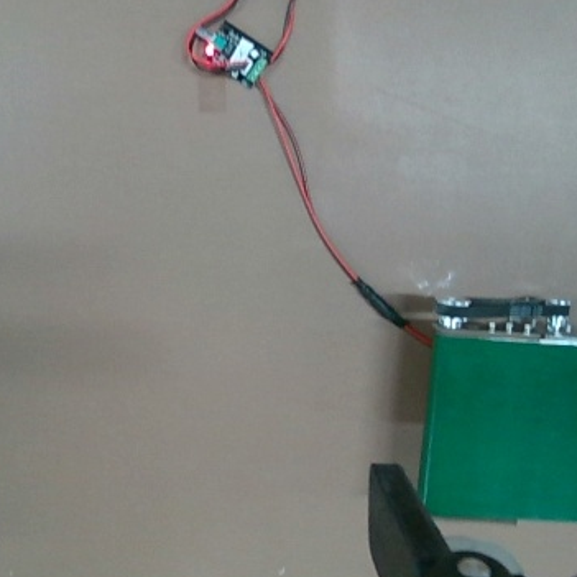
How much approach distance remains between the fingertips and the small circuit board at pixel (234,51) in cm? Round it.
38 centimeters.
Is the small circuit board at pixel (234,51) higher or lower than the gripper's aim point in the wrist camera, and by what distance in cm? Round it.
Up: 19 centimeters.
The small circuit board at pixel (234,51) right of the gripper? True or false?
True.
